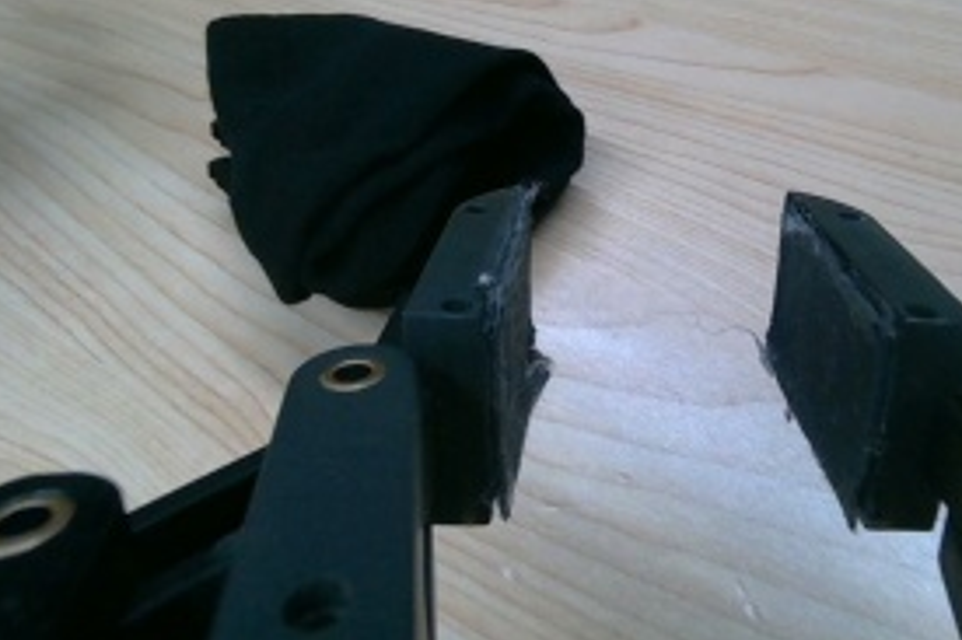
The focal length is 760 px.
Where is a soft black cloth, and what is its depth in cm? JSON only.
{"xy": [386, 120], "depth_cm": 17.7}
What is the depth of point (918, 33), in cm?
23.8
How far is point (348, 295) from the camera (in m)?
0.171
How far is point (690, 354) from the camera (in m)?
0.175
